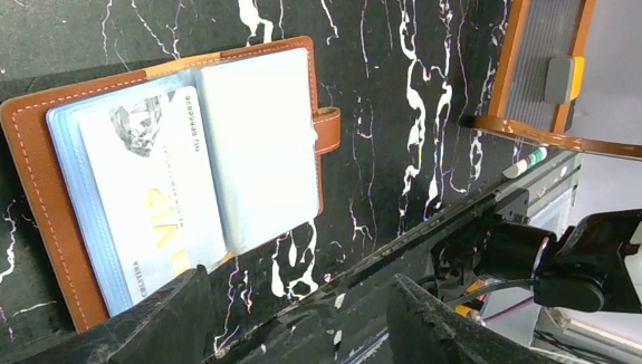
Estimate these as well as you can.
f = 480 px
Prompt: Which of the two, the surface at column 162, row 235 or the surface at column 559, row 168, is further from the camera? Return JSON.
Response: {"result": "surface at column 559, row 168"}

Prompt: What's the z-distance of the white card at column 150, row 193 from the camera, in inches? Return JSON.
Response: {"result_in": 7.7}

Prompt: Between the surface at column 173, row 128 and the surface at column 308, row 130, which is further from where the shot was taken? Return JSON.
Response: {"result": "surface at column 308, row 130"}

Prompt: distance camera the surface at column 343, row 169
(Unit: inches) Return JSON.
Response: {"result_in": 12.4}

Prompt: Straight-line distance, the surface at column 533, row 113 to the white card at column 150, row 193, in inches? Return JSON.
Response: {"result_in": 16.4}

Prompt: Is it the surface at column 533, row 113 or the surface at column 247, row 185 that's farther from the camera? Return JSON.
Response: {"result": "surface at column 533, row 113"}

Prompt: How far are the surface at column 343, row 169 and the surface at column 173, row 128 from each other, in inches? Return JSON.
Response: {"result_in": 5.4}

